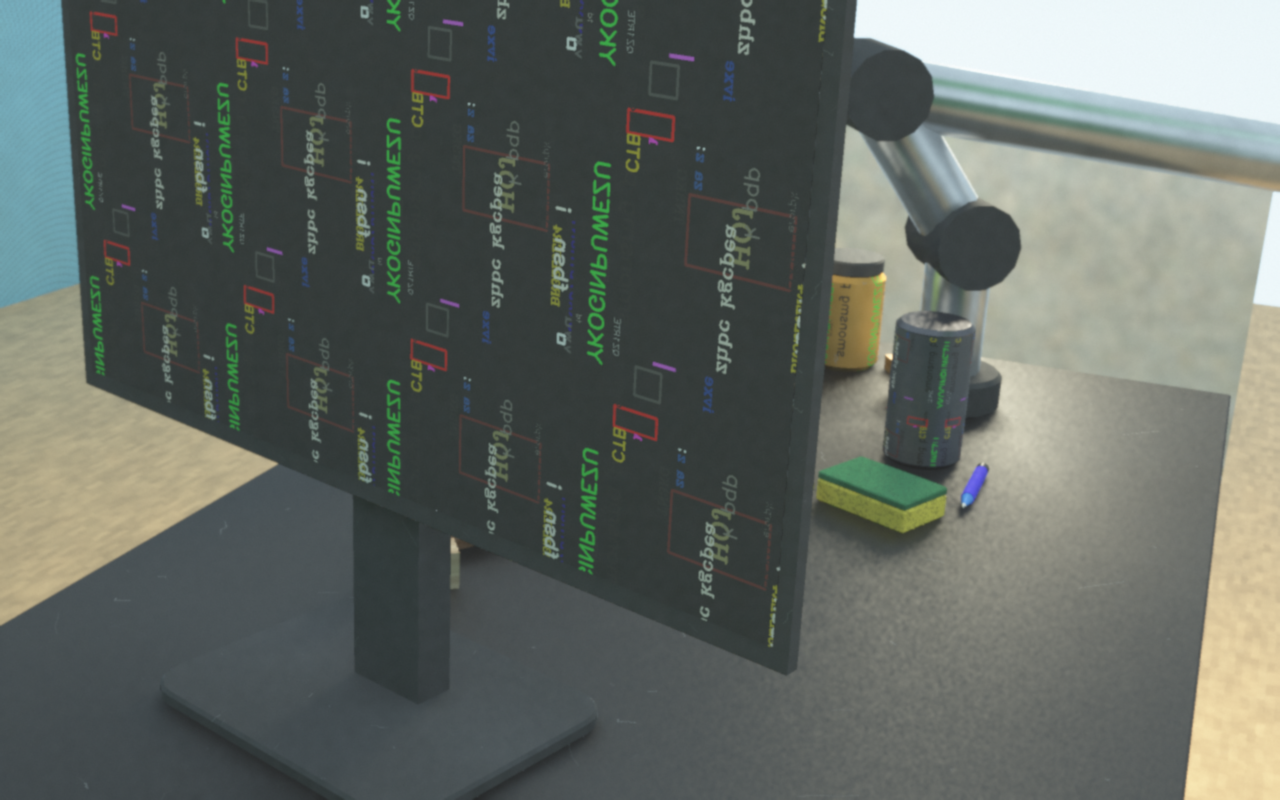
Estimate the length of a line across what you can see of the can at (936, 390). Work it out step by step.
Physical size ≈ 6.4 cm
Edge pixels: (889, 386), (967, 394)
Size in pixels = √((967 − 889)² + (394 − 386)²) = 78 px
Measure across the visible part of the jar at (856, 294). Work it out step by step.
Physical size ≈ 12.0 cm
Edge pixels: (850, 371), (861, 249)
Size in pixels = √((861 − 850)² + (371 − 249)²) = 122 px
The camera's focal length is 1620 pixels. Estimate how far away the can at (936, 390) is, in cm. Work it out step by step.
Depth = focal length × physical size ÷ size in pixels = 1620 × 6.4 ÷ 78 = 132.9 cm
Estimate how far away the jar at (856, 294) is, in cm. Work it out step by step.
Depth = focal length × physical size ÷ size in pixels = 1620 × 12.0 ÷ 122 = 159.3 cm
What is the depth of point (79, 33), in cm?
98.2
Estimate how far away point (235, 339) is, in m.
0.950
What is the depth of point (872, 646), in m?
1.050
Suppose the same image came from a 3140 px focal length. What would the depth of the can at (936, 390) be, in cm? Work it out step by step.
Depth = focal length × physical size ÷ size in pixels = 3140 × 6.4 ÷ 78 = 257.6 cm
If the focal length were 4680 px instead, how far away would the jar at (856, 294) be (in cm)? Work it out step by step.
Depth = focal length × physical size ÷ size in pixels = 4680 × 12.0 ÷ 122 = 460.3 cm
